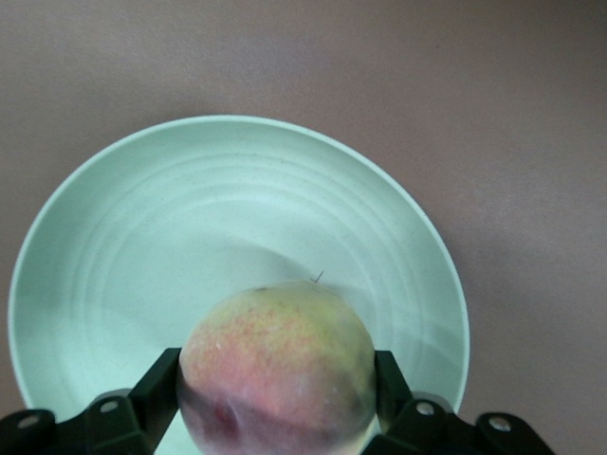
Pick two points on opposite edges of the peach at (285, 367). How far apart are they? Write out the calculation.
Actual size ≈ 6.7 cm
Edges: (180, 367), (374, 367)
Size in the image = 374 − 180 = 194 px
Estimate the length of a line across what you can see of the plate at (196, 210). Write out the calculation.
Actual size ≈ 20.6 cm
Edges: (15, 271), (451, 259)
Size in the image = √((451 − 15)² + (271 − 259)²) = 436 px
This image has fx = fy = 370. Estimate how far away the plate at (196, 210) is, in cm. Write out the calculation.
Depth = focal length × actual size / size in the image = 370 × 20.6 / 436 = 17.5 cm
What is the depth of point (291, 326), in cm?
11.9
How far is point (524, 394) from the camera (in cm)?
20.3
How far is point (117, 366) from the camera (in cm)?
20.3
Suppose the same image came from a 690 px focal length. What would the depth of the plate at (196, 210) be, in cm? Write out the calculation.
Depth = focal length × actual size / size in the image = 690 × 20.6 / 436 = 32.6 cm
